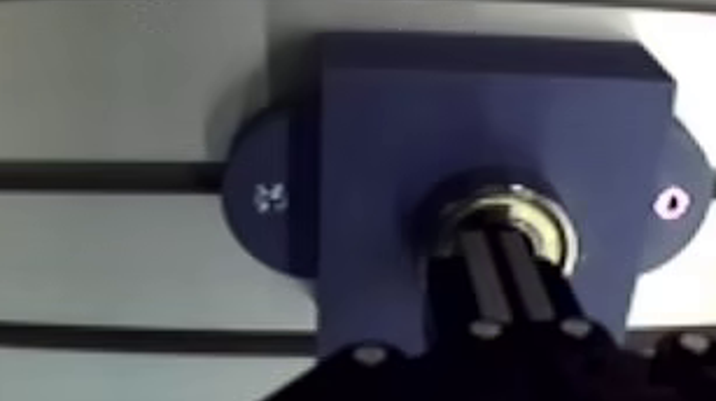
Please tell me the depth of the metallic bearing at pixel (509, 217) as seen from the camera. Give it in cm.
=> 18.2 cm.
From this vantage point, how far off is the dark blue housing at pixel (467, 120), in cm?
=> 18.0 cm.
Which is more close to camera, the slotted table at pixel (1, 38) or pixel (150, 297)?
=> The slotted table at pixel (1, 38).
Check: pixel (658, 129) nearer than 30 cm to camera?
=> Yes.
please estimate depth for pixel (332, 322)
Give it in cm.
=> 19.9 cm.
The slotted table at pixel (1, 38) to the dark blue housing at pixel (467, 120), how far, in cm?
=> 10.7 cm.
